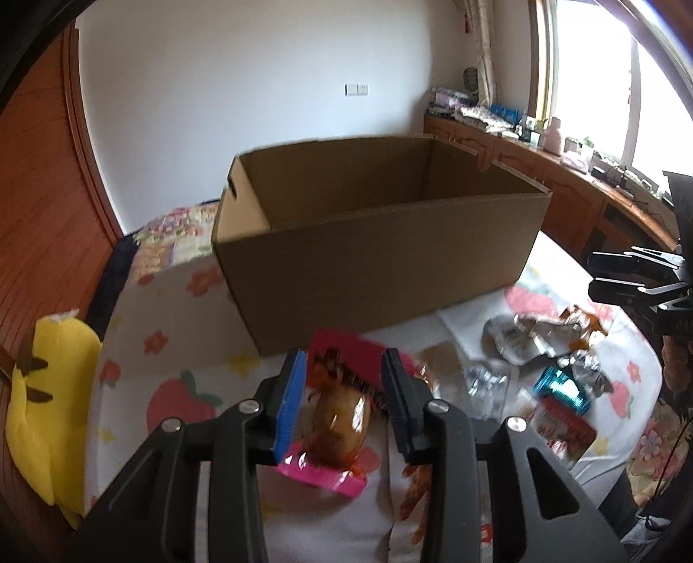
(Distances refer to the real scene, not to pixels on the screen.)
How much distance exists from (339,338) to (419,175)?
334 mm

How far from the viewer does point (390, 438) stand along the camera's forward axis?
16.7 centimetres

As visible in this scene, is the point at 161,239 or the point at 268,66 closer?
the point at 161,239

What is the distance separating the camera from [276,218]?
379 millimetres

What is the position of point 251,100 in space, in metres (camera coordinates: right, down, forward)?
(-0.611, -1.235, 1.360)

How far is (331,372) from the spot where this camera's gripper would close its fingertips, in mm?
56

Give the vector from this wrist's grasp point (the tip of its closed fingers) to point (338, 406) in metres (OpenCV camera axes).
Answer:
(-0.003, 0.042, 0.028)

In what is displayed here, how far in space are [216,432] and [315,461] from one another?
0.101 meters

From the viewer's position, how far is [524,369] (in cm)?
19.6

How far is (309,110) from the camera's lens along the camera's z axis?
5.051ft

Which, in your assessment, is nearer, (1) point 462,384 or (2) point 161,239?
(1) point 462,384

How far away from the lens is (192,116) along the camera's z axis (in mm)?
1270

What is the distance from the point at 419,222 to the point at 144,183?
2070 mm

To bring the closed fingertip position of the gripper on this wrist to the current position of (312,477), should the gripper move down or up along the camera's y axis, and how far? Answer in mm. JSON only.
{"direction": "down", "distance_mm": 78}

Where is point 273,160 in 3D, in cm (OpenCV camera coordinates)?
(-9.6, -17.2, 32.2)

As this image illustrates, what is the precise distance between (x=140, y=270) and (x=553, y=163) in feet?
5.977

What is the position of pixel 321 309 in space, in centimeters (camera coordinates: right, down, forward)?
(-1.7, 1.6, 20.0)

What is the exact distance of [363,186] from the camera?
38.7cm

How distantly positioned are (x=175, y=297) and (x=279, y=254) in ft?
0.716

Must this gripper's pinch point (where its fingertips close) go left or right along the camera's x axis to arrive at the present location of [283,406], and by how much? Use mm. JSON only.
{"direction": "left", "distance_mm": 19}

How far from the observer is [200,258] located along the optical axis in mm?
344

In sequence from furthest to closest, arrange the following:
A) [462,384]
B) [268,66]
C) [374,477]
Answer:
[268,66], [462,384], [374,477]

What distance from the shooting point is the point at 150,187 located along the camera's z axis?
145.2cm

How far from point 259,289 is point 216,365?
10.5 centimetres

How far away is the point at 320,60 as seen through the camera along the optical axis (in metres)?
1.298

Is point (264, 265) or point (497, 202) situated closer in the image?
point (264, 265)

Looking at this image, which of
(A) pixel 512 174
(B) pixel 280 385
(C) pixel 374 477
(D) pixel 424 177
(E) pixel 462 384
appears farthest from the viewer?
(D) pixel 424 177
